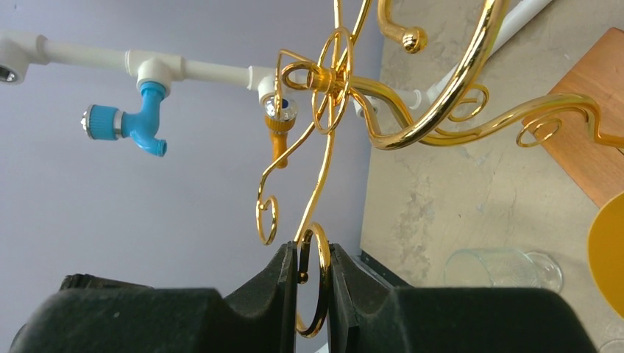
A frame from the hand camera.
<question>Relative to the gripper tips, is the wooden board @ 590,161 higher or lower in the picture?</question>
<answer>The wooden board @ 590,161 is higher in the picture.</answer>
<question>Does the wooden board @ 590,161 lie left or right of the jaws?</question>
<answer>My answer: right.</answer>
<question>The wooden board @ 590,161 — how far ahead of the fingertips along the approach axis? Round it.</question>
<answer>Around 0.15 m forward.</answer>
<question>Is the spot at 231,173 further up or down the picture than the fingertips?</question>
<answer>The spot at 231,173 is further up in the picture.</answer>
